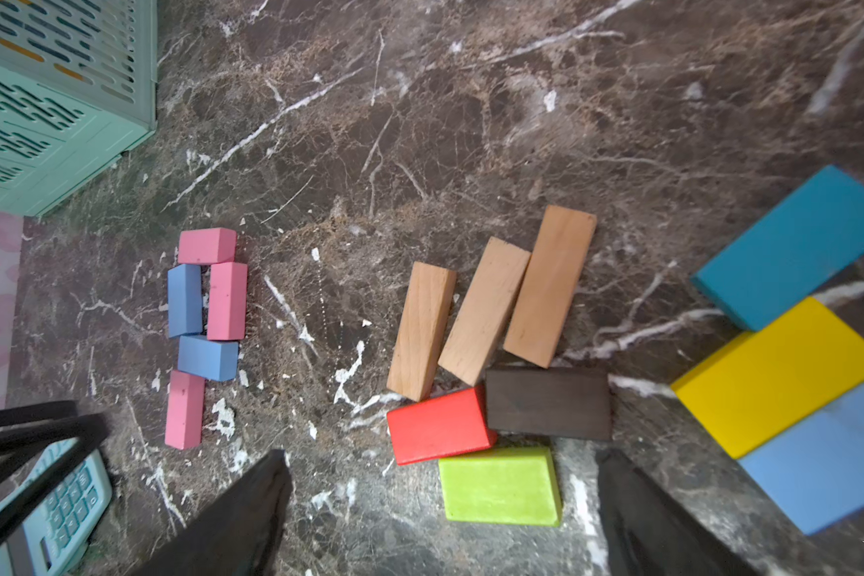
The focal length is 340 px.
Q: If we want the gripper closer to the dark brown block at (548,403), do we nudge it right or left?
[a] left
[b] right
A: [b] right
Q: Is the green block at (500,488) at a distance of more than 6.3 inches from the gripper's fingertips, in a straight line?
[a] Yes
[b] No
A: [b] No
